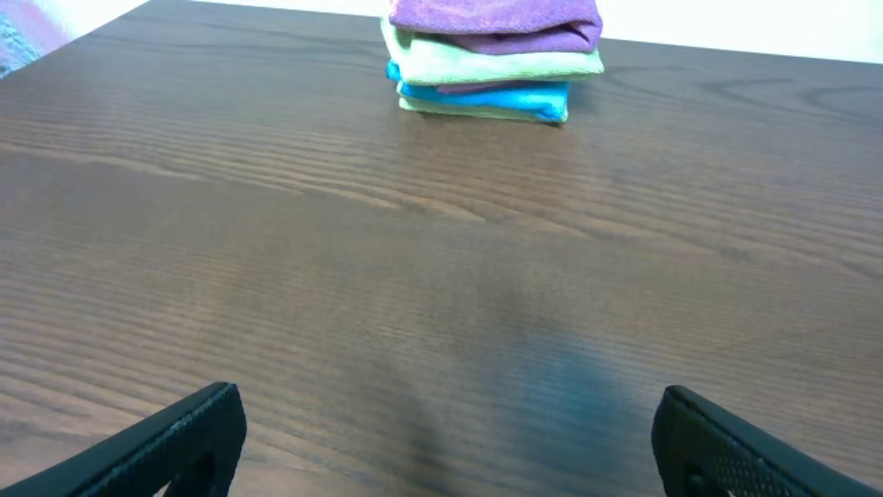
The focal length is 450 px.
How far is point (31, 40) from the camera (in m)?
0.64
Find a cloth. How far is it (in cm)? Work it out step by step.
Position in the image: (433, 61)
Edge pixels: (388, 49), (579, 78)
Size in pixels = sqrt((579 - 388)^2 + (78 - 49)^2) = 193 px
Real size: about 15.6 cm
Depth = focal length * real size / size in pixels = 450 * 15.6 / 193 = 36.4 cm
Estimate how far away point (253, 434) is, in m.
0.21
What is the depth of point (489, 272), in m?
0.29
